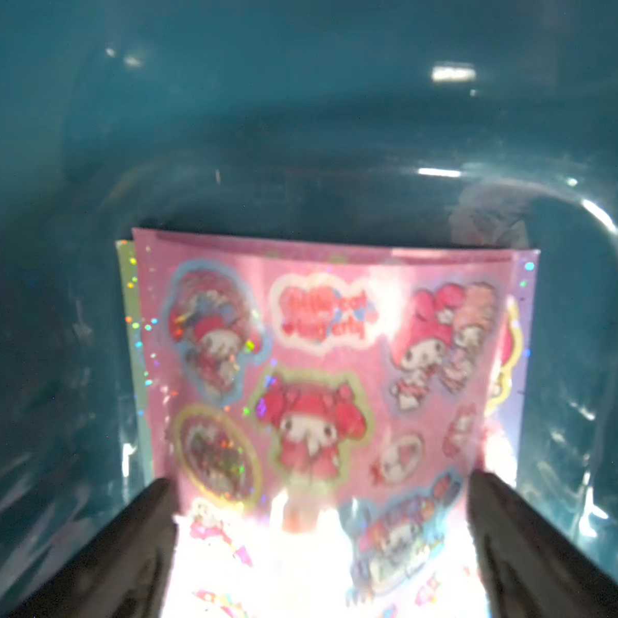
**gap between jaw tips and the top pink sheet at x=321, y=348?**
0.045 m

